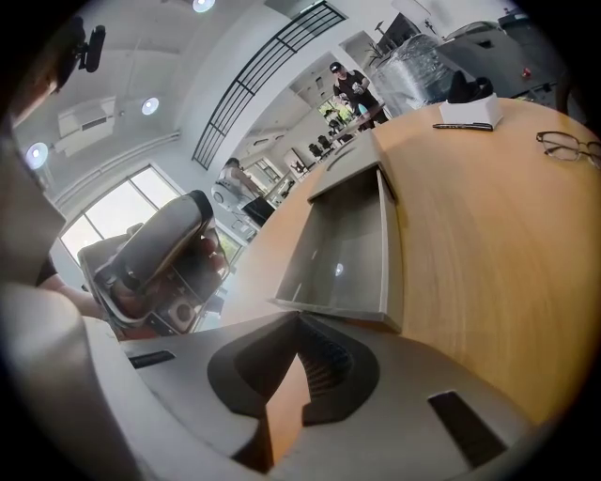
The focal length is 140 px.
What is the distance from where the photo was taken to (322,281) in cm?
17.6

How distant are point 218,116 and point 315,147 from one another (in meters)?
3.889

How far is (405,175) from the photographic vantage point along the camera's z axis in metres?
0.197

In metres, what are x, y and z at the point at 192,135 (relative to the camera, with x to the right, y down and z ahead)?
(-3.997, -3.769, 3.803)

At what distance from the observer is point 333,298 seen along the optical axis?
0.505 ft

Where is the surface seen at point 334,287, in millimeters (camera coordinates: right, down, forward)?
(39, 58, 160)

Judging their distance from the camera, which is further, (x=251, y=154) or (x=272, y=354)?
(x=251, y=154)

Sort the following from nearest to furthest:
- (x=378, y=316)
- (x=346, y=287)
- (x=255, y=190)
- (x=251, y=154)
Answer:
(x=378, y=316) < (x=346, y=287) < (x=255, y=190) < (x=251, y=154)

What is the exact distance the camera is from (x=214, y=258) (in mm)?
131

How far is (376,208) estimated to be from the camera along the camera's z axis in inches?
7.52

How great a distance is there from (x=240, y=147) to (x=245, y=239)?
3.377 meters

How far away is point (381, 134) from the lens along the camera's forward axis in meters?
0.411

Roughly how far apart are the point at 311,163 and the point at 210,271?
6986 mm

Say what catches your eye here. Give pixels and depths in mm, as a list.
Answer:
- open drawer (349, 247): 183 mm

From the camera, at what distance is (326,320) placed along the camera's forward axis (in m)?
0.091

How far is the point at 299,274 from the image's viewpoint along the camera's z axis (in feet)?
0.553

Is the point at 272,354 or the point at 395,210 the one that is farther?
the point at 395,210

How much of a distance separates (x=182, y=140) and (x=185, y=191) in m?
2.275
